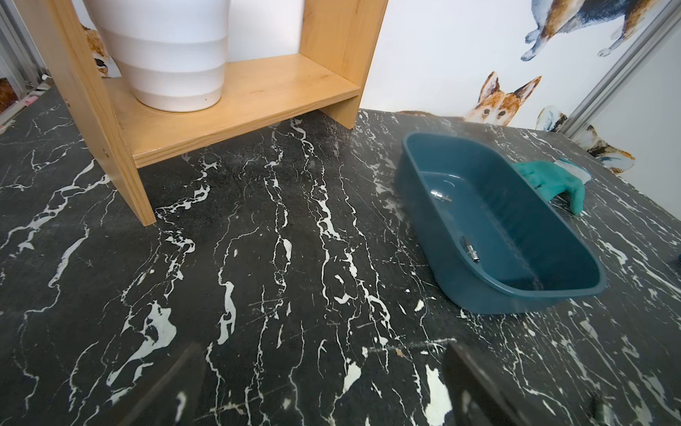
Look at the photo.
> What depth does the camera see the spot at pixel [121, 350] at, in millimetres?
The spot at pixel [121, 350] sits about 181 mm away.
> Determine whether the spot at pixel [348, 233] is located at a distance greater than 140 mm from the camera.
yep
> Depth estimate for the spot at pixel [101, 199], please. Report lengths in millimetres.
Close to 259 mm.
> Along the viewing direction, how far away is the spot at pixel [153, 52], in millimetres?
209 mm from the camera.
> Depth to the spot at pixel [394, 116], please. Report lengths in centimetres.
The camera is 55.7 cm from the spot at pixel [394, 116].
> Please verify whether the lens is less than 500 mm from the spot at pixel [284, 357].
yep
